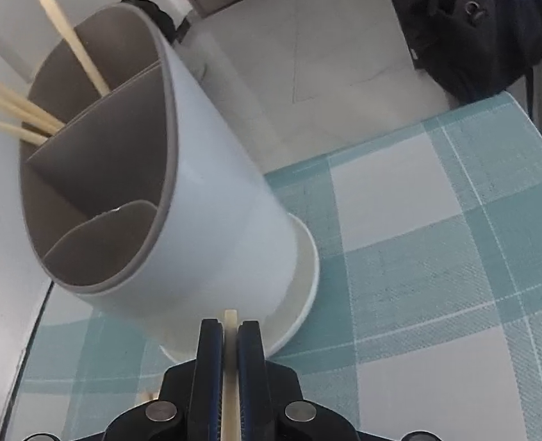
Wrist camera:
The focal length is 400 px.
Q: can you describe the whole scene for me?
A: a white holder with a grey divided inside stands on a teal and white checked cloth, with a few thin wooden sticks in it. a black gripper at the bottom of the view is holding another thin wooden stick upright. behind the table there's a pale tiled floor and something black in the top right corner.
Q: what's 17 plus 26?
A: it's 43
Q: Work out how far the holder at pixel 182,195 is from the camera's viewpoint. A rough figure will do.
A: 5 inches
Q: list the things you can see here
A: a white divided holder, thin wooden sticks, a checked cloth, a black gripper, a pale floor and a black object in the corner.
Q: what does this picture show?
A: a black gripper holds a thin wooden stick in front of a white divided holder on a checked tablecloth.
